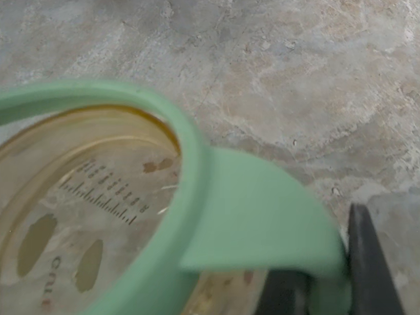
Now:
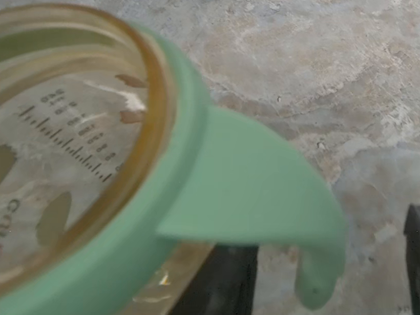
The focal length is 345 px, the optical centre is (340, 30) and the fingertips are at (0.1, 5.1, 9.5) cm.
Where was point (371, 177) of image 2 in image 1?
[383, 224]
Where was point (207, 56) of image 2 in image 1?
[226, 98]
